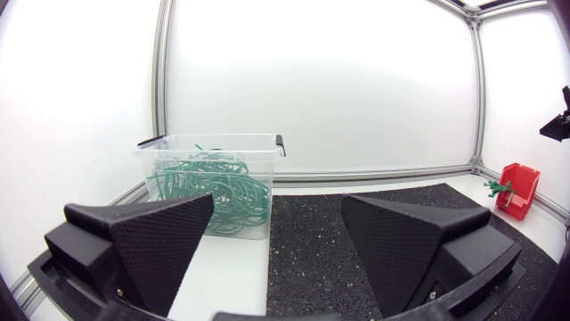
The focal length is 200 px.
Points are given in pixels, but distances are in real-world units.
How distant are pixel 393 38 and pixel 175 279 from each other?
2.589 ft

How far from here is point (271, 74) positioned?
1.925ft

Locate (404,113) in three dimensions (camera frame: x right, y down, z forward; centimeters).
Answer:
(45.2, -11.3, 60.5)

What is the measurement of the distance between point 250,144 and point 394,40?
0.605m

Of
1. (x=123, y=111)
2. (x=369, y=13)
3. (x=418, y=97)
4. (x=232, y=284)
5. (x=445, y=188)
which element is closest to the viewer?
(x=232, y=284)

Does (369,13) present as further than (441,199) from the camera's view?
Yes

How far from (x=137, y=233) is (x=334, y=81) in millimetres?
630

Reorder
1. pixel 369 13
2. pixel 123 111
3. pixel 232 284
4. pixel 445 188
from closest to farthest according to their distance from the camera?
1. pixel 232 284
2. pixel 123 111
3. pixel 445 188
4. pixel 369 13

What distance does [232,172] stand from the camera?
12.15 inches

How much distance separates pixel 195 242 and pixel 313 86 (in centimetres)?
58.5

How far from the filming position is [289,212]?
0.428 m

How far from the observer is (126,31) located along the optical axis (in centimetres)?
36.2

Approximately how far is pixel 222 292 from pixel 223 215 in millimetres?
143

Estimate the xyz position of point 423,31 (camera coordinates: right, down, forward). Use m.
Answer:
(0.570, -0.442, 0.535)

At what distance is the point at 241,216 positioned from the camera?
336 mm

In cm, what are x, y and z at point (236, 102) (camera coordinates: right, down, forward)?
(-12.4, -13.1, 60.5)

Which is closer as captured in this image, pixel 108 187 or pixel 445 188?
pixel 108 187

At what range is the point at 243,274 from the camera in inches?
10.18

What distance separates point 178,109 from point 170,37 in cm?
25.8

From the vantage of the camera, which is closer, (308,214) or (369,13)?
(308,214)

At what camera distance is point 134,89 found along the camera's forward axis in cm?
45.5

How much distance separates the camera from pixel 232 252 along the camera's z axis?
0.309 metres

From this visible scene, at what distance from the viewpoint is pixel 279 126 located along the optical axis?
61.9 cm
